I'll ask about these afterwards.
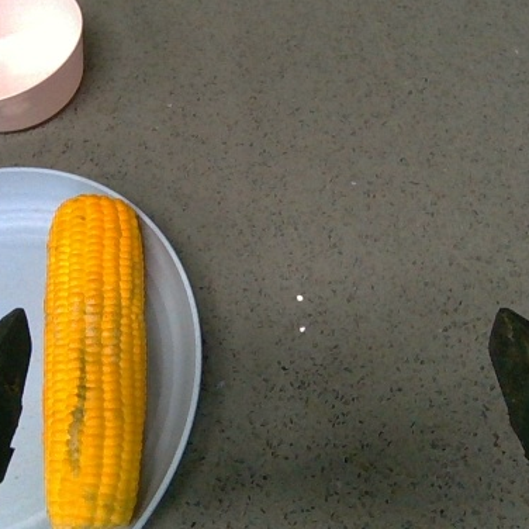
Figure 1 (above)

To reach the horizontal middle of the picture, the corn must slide right.
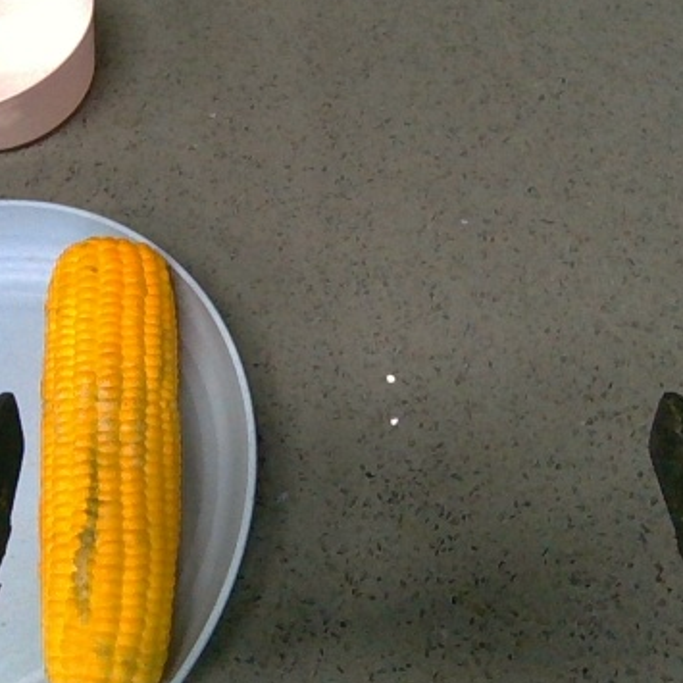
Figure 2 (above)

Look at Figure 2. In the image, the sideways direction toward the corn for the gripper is left.
